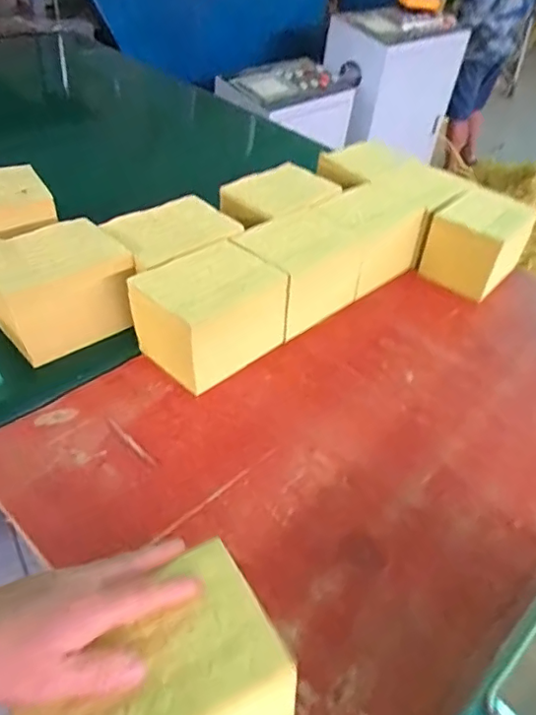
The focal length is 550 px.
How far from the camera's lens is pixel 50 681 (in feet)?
1.021

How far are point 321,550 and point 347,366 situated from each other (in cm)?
27.1

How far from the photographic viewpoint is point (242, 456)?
62.4 centimetres

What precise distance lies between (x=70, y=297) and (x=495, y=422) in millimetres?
556

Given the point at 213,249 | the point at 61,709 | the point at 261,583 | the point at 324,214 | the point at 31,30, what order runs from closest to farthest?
1. the point at 61,709
2. the point at 261,583
3. the point at 213,249
4. the point at 324,214
5. the point at 31,30

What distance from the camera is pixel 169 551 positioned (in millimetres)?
412

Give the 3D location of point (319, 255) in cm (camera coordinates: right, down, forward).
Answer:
(7.1, -14.0, 76.3)

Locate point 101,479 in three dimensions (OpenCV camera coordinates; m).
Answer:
(-0.174, 0.127, 0.581)

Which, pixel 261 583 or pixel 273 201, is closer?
pixel 261 583

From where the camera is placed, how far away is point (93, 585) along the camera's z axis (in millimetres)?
353

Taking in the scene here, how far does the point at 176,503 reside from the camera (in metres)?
0.569

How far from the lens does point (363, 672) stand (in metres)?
0.469

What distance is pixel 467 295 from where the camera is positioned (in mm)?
903

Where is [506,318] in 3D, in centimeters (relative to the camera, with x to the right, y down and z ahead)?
(37.3, -6.1, 86.7)

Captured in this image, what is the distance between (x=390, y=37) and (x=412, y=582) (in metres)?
2.396

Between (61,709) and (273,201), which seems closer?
(61,709)

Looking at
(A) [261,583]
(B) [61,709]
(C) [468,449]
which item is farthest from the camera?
(C) [468,449]

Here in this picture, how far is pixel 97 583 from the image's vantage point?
35.7 cm

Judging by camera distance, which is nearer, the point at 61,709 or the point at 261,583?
the point at 61,709

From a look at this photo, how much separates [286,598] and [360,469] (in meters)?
0.176

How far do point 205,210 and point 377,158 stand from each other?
386 mm

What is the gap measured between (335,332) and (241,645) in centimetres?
50.9

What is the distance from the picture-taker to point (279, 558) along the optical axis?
53.5 cm
